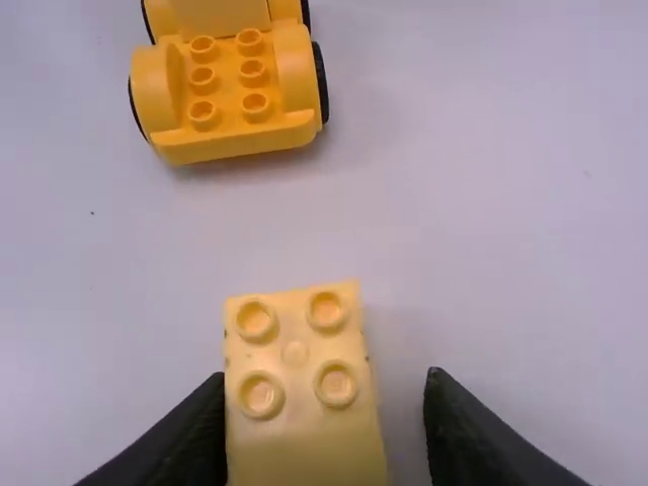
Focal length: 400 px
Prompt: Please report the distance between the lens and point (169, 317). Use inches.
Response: 4.5 in

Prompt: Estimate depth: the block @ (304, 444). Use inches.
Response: 3.2 in

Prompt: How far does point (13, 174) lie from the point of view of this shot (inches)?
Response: 5.6 in

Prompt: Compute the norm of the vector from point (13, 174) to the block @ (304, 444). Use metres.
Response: 0.141 m

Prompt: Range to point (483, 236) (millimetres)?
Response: 121 mm

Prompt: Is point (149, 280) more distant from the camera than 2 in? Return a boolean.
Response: true

